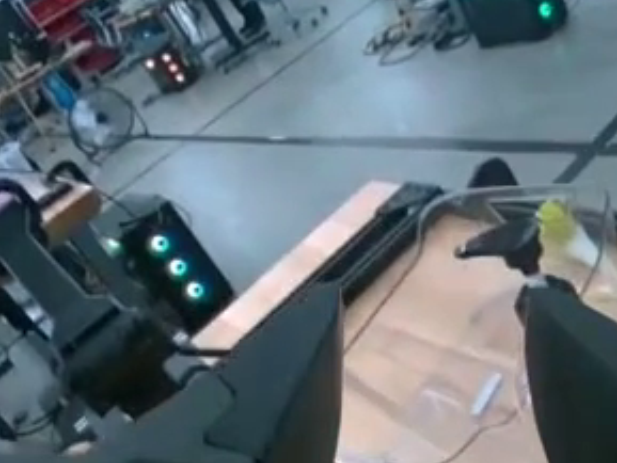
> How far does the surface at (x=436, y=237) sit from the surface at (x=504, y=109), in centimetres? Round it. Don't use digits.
Two hundred nineteen centimetres.
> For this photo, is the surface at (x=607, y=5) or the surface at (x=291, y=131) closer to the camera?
The surface at (x=607, y=5).
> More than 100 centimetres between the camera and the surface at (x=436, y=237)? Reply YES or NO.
NO.
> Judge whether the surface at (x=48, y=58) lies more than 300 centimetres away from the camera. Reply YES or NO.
YES.
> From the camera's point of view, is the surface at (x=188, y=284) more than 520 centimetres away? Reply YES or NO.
NO.
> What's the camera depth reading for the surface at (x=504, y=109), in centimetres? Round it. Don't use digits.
Two hundred eighty centimetres.
